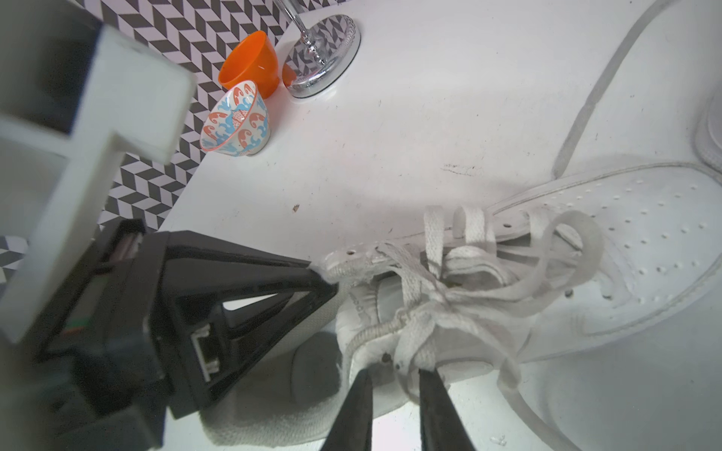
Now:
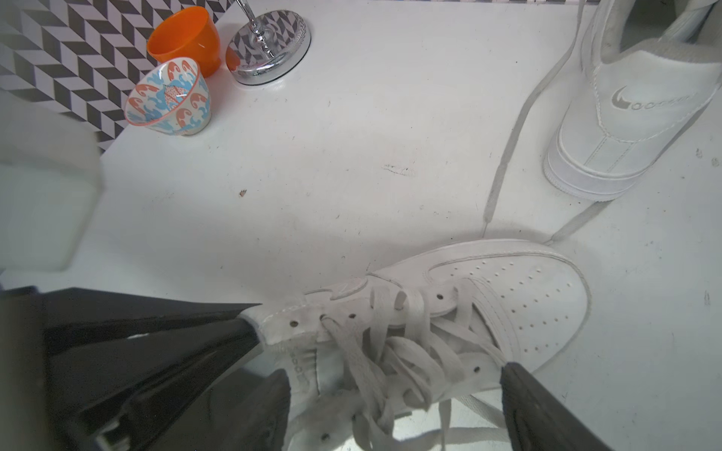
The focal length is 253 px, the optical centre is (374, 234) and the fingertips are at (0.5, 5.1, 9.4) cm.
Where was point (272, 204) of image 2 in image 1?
[323, 218]
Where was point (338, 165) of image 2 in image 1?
[391, 171]
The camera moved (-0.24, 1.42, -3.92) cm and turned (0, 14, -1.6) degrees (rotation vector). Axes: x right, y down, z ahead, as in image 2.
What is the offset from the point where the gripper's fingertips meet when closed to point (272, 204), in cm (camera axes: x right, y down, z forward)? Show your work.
In image 1: (323, 218)
Lens distortion: small
Corrected for the turn = (323, 218) rotated by (0, -14, 1.6) degrees = (254, 214)
Shift in x = 254 - 272 = -18 px
Pixels from centre = 254 - 374 = -120 px
Depth = (focal length · move right - pixels from centre · move ahead) / shift = (253 · (-0.24) - (-120) · (-3.92)) / (-18) = (-60.72 - 470.4) / (-18) = -531.12 / (-18) = 29.5 cm
Right of the camera ≈ -12.0 cm
Down from the camera ≈ -3.3 cm
From the fingertips = (right, down, depth) - fingertips = (-12.0, -3.3, 29.5) - (0.5, 5.1, 9.4) = (-12.5, -8.4, 20.1) cm
Would closing now pinch that exact spot? no
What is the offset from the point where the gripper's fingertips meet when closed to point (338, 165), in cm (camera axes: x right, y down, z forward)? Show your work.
In image 1: (391, 171)
Lens distortion: small
Corrected for the turn = (391, 171) rotated by (0, -14, 1.6) degrees = (330, 170)
Shift in x = 330 - 338 = -8 px, too small to triangulate
Estimated depth ≈ 30.5 cm
Right of the camera ≈ -4.4 cm
Down from the camera ≈ -7.7 cm
From the fingertips = (right, down, depth) - fingertips = (-4.4, -7.7, 30.5) - (0.5, 5.1, 9.4) = (-4.9, -12.8, 21.1) cm
Would closing now pinch that exact spot? no
